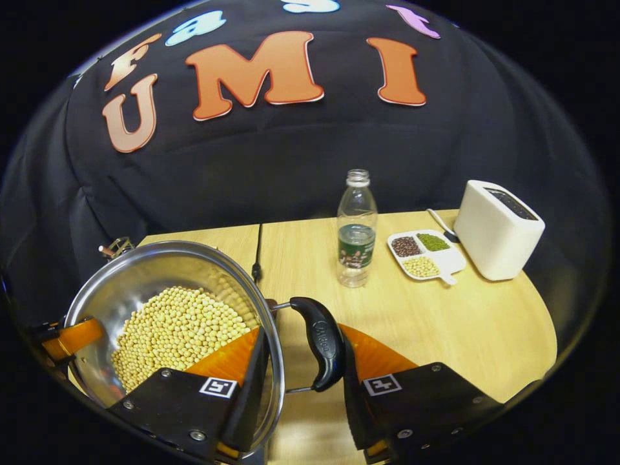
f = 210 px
How far is the point at column 154, row 154 from the point at column 320, row 290 in cm? No need to be exact. Number only. Answer: 60
Do you think the point at column 255, row 358 or the point at column 212, row 261 is closer to the camera? Answer: point at column 255, row 358
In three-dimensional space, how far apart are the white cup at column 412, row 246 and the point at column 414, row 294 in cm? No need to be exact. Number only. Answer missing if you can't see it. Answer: missing
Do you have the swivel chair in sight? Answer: No.
Give a pixel on the table, and its distance along the optical axis in cm. Answer missing if you can't see it. Answer: column 451, row 322, 25 cm
